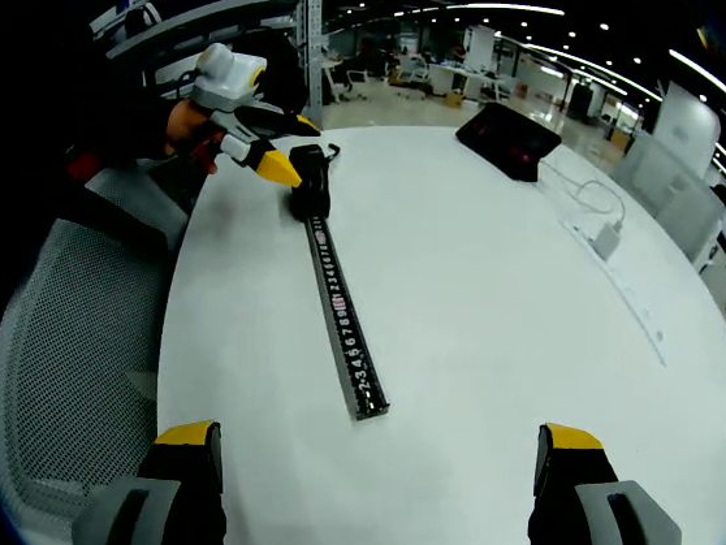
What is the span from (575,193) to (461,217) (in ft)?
1.206

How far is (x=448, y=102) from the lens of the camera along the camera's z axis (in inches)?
133.43

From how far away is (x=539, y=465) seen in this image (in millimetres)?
72

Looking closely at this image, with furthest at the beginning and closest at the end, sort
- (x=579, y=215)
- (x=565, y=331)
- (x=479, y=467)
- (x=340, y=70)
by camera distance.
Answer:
(x=340, y=70), (x=579, y=215), (x=565, y=331), (x=479, y=467)

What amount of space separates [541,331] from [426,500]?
19.7 centimetres

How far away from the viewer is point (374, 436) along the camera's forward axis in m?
0.175

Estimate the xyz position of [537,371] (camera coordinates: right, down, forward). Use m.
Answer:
(0.161, 0.089, 0.206)

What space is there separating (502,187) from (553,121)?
16.323 ft

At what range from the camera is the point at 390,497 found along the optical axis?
0.468ft

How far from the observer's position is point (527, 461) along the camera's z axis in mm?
151

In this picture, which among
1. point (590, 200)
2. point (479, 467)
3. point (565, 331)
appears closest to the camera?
point (479, 467)

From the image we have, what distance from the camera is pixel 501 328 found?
238 millimetres

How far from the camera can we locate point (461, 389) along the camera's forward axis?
0.199 metres

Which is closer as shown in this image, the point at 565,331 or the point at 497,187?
the point at 565,331

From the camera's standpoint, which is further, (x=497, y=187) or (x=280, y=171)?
(x=497, y=187)

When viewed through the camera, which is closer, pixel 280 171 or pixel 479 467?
pixel 479 467

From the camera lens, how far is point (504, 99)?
11.872 ft

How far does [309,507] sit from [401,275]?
0.751 ft

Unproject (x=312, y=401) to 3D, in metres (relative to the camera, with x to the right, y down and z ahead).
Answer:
(-0.040, 0.098, 0.194)

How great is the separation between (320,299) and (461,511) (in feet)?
0.724

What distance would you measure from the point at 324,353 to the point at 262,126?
0.918 feet

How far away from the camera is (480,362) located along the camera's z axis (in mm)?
215

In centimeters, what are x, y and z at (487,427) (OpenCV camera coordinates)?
(9.6, 12.0, 17.5)
